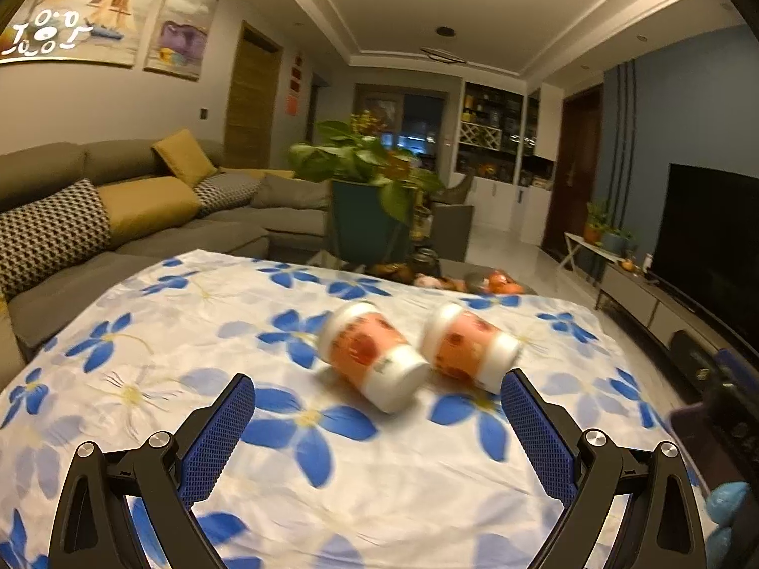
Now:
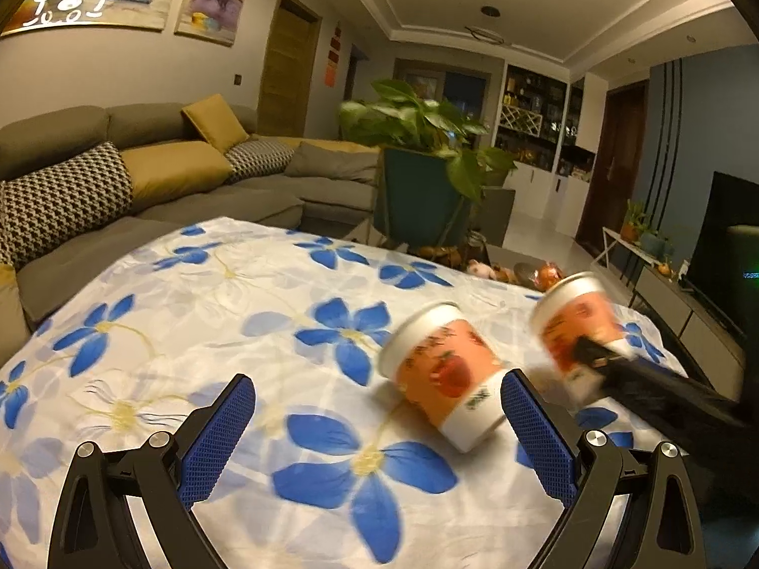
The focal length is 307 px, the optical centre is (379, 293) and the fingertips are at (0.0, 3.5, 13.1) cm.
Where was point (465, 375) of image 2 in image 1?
[373, 348]
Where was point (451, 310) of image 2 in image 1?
[366, 306]
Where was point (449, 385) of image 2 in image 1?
[362, 357]
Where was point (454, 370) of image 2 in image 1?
[366, 346]
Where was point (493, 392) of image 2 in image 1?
[394, 360]
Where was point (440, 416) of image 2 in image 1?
[361, 383]
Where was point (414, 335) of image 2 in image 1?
[336, 324]
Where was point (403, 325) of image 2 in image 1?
[331, 319]
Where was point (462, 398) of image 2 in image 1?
[371, 365]
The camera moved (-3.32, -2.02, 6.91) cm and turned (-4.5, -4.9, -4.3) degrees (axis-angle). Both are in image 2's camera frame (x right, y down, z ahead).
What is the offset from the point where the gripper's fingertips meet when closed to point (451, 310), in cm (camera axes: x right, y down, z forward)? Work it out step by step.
Match in image 1: (366, 306)
Lens distortion: small
Without the rotation = (366, 306) rotated by (4.5, 4.9, 4.3) degrees = (392, 282)
Disparity in x = 392 − 451 = -59 px
Pixels from centre = 392 − 379 = 13 px
Depth = (focal length × move right − pixels from centre × move ahead) ÷ disparity = (307 × (-3.32) − 13 × 6.91) ÷ (-59) = (-1019.24 − 89.83) ÷ (-59) = -1109.07 ÷ (-59) = 18.8 cm
Right of the camera = (x − centre x) × depth ÷ focal length = (451 − 379) × 18.8 ÷ 307 = 4.4 cm
Down from the camera = (y − centre y) × depth ÷ focal length = (310 − 293) × 18.8 ÷ 307 = 1.0 cm
Offset = (right, down, depth) − fingertips = (4.4, 1.0, 18.8) − (0.0, 3.5, 13.1) = (4.4, -2.5, 5.7) cm
Would the fingertips close on that exact spot? no
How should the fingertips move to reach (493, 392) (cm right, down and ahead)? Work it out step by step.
Match in image 1: (394, 360)
Lens distortion: too large to triangulate
Depth by eye ≈ 14.6 cm
Right of the camera ≈ 6.0 cm
Down from the camera ≈ 5.2 cm
Offset = (right, down, depth) − fingertips = (6.0, 5.2, 14.6) − (0.0, 3.5, 13.1) = (6.0, 1.7, 1.5) cm
Would the fingertips close on that exact spot? no
